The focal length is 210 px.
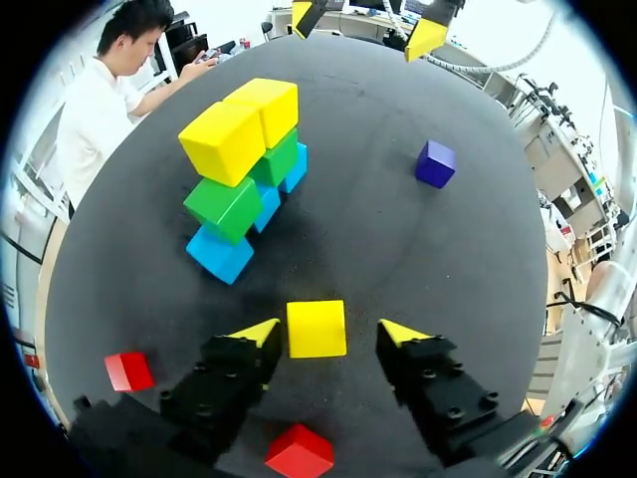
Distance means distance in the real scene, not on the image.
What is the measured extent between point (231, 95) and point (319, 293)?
0.444 ft

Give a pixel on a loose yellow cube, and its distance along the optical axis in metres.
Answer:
[317, 327], 0.104 metres

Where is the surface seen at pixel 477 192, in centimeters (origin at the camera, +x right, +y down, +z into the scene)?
(16.9, -5.8, 18.9)

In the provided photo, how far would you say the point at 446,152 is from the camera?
0.162 meters

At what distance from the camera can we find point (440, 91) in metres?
0.286

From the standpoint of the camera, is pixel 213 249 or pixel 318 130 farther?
pixel 318 130

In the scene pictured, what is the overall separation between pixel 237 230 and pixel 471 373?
207mm

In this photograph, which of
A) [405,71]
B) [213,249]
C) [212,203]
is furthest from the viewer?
[405,71]

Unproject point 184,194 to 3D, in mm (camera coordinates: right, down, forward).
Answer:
(-135, -46, 159)

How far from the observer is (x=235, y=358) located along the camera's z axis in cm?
6.8

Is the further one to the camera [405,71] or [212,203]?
[405,71]

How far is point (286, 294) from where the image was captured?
0.450ft

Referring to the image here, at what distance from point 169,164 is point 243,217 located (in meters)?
0.164

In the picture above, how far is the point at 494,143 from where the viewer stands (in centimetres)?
24.0

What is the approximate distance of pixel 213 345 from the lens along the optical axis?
0.240ft

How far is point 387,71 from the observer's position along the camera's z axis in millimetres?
291

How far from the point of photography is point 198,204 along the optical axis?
91 millimetres

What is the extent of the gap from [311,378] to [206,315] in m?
0.085
